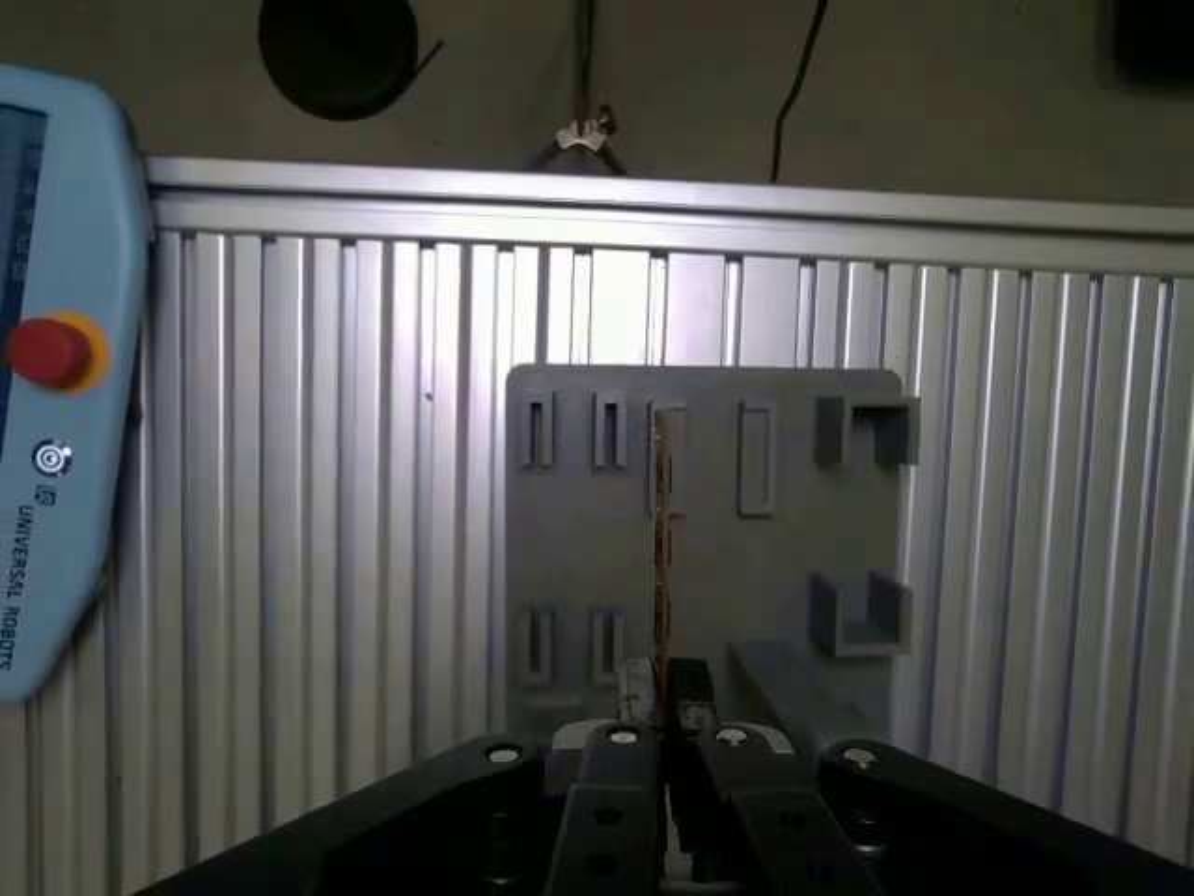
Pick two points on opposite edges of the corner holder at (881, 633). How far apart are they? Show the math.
Actual size: about 4.8 cm
Opposite edges: (810, 615), (911, 615)
Size in pixels = 911 - 810 = 101 px
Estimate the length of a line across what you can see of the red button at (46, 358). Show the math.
Actual size: about 2.9 cm
Opposite edges: (38, 385), (59, 321)
Size in pixels = sqrt((59 - 38)^2 + (385 - 321)^2) = 67 px
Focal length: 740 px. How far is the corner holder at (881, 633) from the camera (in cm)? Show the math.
Distance = focal length * actual size / size in pixels = 740 * 4.8 / 101 = 35.2 cm
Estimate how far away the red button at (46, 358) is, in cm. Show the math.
Distance = focal length * actual size / size in pixels = 740 * 2.9 / 67 = 32.0 cm
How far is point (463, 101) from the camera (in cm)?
114.7
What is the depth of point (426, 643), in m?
0.387
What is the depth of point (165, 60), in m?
1.137
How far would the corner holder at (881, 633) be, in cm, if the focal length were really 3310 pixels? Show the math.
Distance = focal length * actual size / size in pixels = 3310 * 4.8 / 101 = 157.3 cm
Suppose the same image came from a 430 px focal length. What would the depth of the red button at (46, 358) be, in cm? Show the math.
Distance = focal length * actual size / size in pixels = 430 * 2.9 / 67 = 18.6 cm
